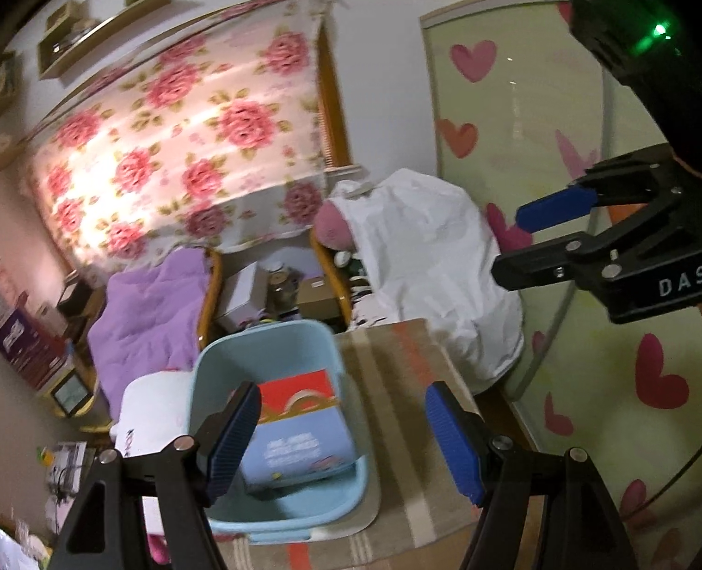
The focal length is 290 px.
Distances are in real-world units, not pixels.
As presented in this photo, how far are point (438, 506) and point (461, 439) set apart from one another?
401 millimetres

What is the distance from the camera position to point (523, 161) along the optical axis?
65.3 centimetres

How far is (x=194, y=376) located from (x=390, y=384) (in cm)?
36.6

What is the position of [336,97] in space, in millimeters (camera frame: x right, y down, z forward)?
(-45, -715, 907)

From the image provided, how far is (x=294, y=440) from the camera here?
10.90 inches

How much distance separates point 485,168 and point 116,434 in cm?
130.2

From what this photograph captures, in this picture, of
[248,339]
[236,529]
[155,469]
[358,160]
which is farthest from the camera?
[358,160]

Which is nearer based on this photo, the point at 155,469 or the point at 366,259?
the point at 155,469

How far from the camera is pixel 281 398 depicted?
1.068 ft

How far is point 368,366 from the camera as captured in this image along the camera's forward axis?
0.57 metres

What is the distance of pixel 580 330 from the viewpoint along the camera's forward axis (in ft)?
2.02

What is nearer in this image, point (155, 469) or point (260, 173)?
point (155, 469)

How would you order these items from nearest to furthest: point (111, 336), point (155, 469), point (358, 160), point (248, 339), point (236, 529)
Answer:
point (155, 469) < point (236, 529) < point (248, 339) < point (111, 336) < point (358, 160)

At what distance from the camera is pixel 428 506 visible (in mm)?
332

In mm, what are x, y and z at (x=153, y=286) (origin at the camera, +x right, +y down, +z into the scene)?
(-739, -11, 885)

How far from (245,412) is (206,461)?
2.9 cm

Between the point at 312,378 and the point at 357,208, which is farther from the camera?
the point at 357,208

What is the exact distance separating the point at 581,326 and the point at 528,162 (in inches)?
19.00

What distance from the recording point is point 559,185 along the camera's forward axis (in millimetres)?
550

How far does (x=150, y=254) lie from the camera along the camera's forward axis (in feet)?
3.29

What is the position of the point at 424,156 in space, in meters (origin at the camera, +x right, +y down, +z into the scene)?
(0.323, -0.569, 1.134)

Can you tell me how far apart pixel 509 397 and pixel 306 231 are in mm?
1121

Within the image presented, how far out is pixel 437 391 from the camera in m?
0.10
